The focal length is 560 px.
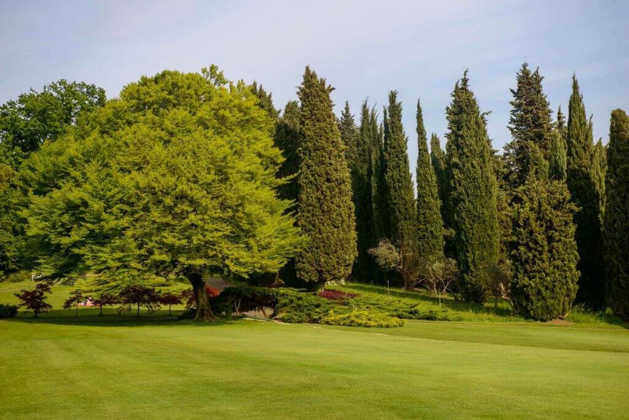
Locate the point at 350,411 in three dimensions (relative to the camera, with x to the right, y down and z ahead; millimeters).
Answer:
(525, 2934, 8172)

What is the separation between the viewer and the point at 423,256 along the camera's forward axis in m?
47.2

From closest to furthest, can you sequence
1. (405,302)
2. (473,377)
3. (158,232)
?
1. (473,377)
2. (158,232)
3. (405,302)

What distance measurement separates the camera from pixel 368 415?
7883mm

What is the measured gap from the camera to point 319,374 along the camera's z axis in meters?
11.4

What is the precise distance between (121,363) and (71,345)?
5345mm

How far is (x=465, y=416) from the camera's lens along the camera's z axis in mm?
7727

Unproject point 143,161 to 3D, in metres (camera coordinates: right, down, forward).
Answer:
(-9.37, -2.66, 30.64)

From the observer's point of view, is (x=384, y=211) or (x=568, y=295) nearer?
(x=568, y=295)

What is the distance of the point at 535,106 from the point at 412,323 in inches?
1648

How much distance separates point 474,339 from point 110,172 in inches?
831

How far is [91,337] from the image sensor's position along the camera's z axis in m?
20.1

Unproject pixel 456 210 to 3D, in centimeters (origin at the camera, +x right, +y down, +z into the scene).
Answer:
(1026, 0, 4038)

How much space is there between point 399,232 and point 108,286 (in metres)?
27.3

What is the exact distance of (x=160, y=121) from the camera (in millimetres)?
32375

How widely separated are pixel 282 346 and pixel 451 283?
30689 mm

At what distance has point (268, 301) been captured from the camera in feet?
116

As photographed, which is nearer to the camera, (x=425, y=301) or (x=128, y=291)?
(x=128, y=291)

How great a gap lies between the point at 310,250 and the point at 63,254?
52.7ft

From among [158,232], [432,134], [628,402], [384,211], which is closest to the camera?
[628,402]

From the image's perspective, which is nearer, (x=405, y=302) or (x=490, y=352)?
(x=490, y=352)

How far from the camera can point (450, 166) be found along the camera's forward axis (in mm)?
43938

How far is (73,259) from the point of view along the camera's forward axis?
3009cm
